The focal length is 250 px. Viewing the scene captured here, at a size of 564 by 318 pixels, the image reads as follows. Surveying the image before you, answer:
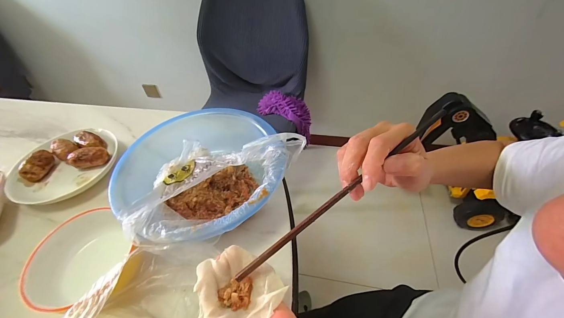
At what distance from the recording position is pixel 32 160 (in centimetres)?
44.6

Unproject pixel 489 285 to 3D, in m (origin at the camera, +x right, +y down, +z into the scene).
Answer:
(0.234, 0.143, 0.285)

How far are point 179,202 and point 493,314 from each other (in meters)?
0.40

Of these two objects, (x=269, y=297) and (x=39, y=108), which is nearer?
(x=269, y=297)

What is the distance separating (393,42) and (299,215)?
1.02 m

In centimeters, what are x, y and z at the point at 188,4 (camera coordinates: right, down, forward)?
(-44.7, -73.8, 121.4)

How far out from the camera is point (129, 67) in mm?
1413

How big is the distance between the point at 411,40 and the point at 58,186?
4.996ft

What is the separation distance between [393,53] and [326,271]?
1.19 metres

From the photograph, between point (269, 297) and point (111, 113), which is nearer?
point (269, 297)

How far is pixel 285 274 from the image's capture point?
0.33m

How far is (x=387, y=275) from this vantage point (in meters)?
1.04

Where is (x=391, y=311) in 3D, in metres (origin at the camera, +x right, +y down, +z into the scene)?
(0.222, 0.308, 0.514)

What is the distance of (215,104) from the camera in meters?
1.15

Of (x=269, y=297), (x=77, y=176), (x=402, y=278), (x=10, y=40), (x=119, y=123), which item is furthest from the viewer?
(x=10, y=40)

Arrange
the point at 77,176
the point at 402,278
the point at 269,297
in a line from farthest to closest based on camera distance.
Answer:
the point at 402,278
the point at 77,176
the point at 269,297

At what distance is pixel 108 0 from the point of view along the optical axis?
116.0 cm

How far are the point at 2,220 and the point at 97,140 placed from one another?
0.18 metres

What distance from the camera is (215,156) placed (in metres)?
0.41

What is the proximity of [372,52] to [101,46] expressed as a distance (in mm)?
1445

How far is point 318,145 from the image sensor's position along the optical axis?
155.0cm

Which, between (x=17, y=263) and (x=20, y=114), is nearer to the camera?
(x=17, y=263)

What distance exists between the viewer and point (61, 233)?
0.34 m
